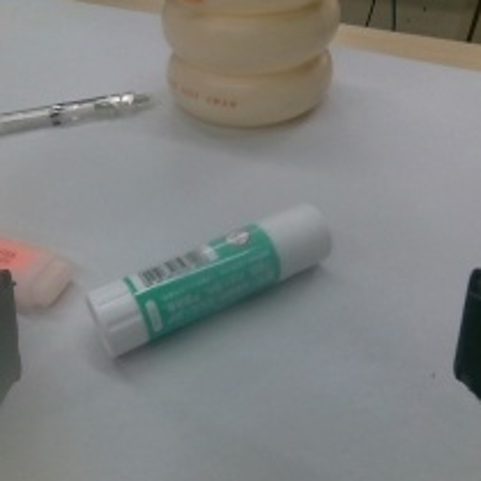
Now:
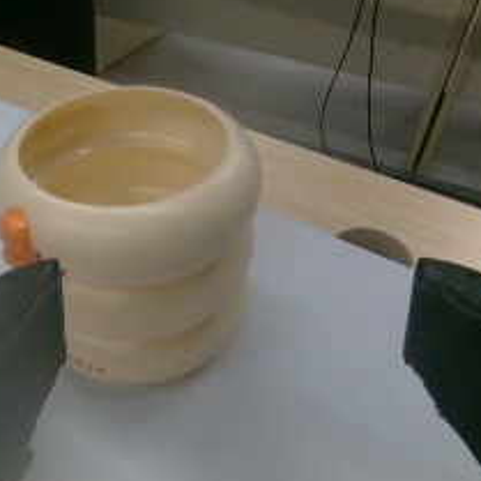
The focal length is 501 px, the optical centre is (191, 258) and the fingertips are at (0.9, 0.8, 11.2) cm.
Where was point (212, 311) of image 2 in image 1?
[315, 54]
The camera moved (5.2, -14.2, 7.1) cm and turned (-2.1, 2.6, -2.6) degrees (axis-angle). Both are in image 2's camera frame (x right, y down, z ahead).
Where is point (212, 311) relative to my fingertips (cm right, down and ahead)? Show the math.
Match in image 1: (315, 54)
Lens distortion: small
With the camera's turn undone = (315, 54) rotated by (2.1, -2.6, 2.6) degrees = (302, 40)
Disparity in y = 40 - 311 = -271 px
Pixels from centre = 40 - 258 = -218 px
Depth = (focal length * move down - pixels from centre * move ahead) / disparity = (501 * (-14.2) - (-218) * 7.1) / (-271) = (-7114.2 - (-1547.8)) / (-271) = -5566.4 / (-271) = 20.5 cm
Right of the camera = (x - centre x) * depth / focal length = (212 - 191) * 20.5 / 501 = 0.9 cm
Down from the camera = (y - centre y) * depth / focal length = (311 - 258) * 20.5 / 501 = 2.2 cm
Offset = (right, down, depth) - fingertips = (0.9, 2.2, 20.5) - (0.9, 0.8, 11.2) = (0.0, 1.4, 9.3) cm
Would closing now pinch that exact spot? no
